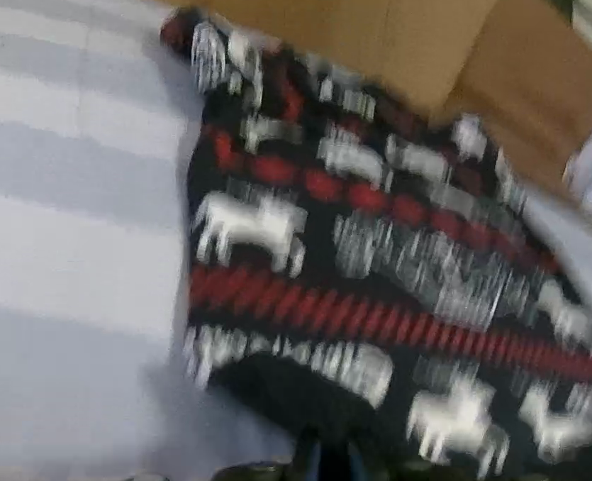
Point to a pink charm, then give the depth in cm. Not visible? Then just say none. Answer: none
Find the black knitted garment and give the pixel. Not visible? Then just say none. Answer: (364, 255)
